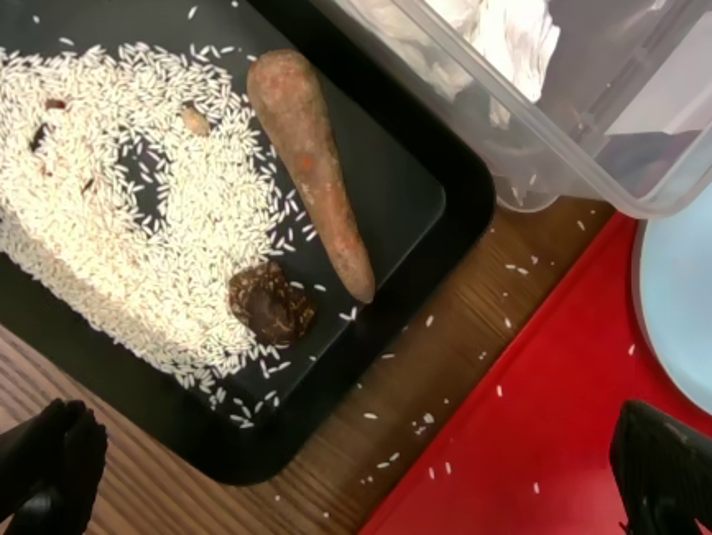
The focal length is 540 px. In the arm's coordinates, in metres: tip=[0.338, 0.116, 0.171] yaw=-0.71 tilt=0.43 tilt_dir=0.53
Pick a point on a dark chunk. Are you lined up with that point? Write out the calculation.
Dark chunk: pixel (270, 305)
Where the gripper would land: (304, 290)
Error right in the picture ≈ -0.017 m
Error up in the picture ≈ -0.004 m
Picture right, in the arm's axes = (cos(yaw), sin(yaw)) = (cos(-0.71), sin(-0.71)) = (0.758, -0.652)
Picture up, in the arm's axes = (-sin(yaw), cos(yaw)) = (0.652, 0.758)
Move = error right × picture right + error up × picture up = -0.017 × (0.758, -0.652) + (-0.004) × (0.652, 0.758) = (-0.015, 0.008) m
New position = tip + move = (0.338, 0.116) + (-0.015, 0.008) = (0.323, 0.124) m
Distance to move = √((-0.015)² + 0.008²) = 0.017 m
Lined up (within 0.02 m)? 0.017 < 0.02, so yes
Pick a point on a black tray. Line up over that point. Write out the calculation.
Black tray: pixel (416, 178)
Where the gripper would land: (304, 290)
Error right in the picture ≈ 0.058 m
Error up in the picture ≈ 0.057 m
Picture right, in the arm's axes = (cos(yaw), sin(yaw)) = (cos(-0.71), sin(-0.71)) = (0.758, -0.652)
Picture up, in the arm's axes = (-sin(yaw), cos(yaw)) = (0.652, 0.758)
Move = error right × picture right + error up × picture up = 0.058 × (0.758, -0.652) + 0.057 × (0.652, 0.758) = (0.081, 0.005) m
New position = tip + move = (0.338, 0.116) + (0.081, 0.005) = (0.419, 0.121) m
Distance to move = √(0.081² + 0.005²) = 0.081 m
Lined up to begin with (within 0.02 m)? 0.081 ≥ 0.02, so no
